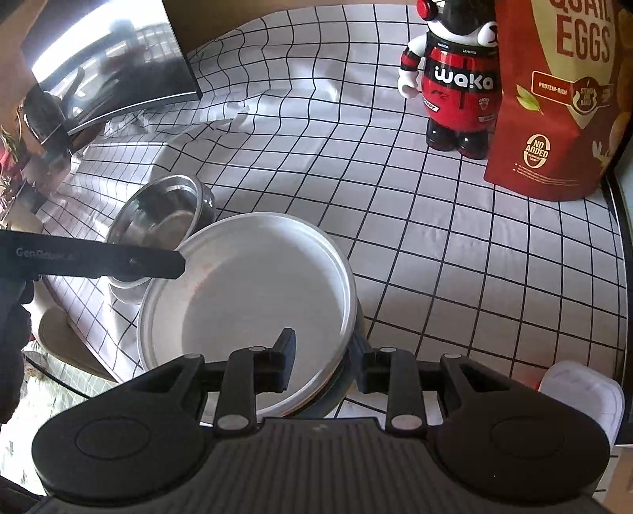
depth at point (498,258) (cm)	27.2
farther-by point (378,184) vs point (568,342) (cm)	13.6
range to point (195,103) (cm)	52.7
